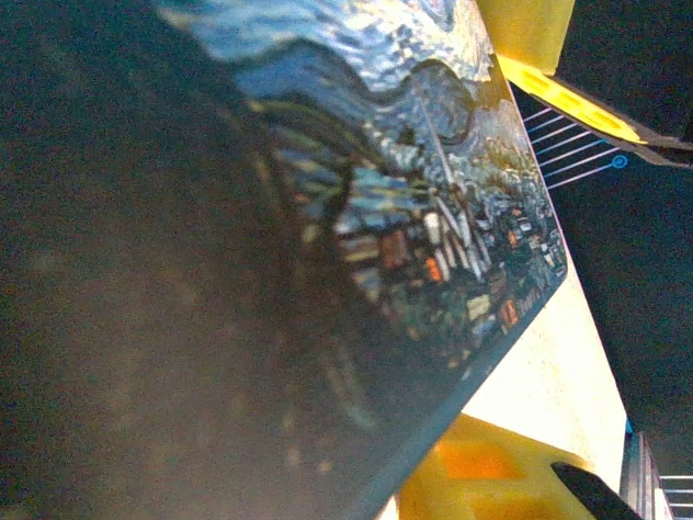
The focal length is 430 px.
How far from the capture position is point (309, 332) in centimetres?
5.1

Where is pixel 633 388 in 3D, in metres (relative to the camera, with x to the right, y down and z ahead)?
(0.400, 0.180, 0.589)

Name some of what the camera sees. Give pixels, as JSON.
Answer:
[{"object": "lid", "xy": [435, 216]}]

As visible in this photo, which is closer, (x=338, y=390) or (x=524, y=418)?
(x=338, y=390)

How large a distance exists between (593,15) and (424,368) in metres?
0.100

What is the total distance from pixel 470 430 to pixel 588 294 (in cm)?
63.7

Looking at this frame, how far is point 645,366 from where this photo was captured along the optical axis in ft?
1.901

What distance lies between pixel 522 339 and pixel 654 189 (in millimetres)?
416

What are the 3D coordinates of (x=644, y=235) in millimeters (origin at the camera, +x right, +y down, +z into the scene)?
(403, -33, 571)

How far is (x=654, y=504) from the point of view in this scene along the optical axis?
50.2cm

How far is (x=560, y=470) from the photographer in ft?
0.196

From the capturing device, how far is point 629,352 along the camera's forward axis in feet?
1.931

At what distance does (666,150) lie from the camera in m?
0.123

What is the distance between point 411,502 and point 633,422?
2.273ft

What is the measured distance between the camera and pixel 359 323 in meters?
0.055

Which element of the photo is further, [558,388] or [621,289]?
[621,289]

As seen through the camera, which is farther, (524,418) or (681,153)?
(524,418)

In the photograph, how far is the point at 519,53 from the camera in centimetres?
11.4
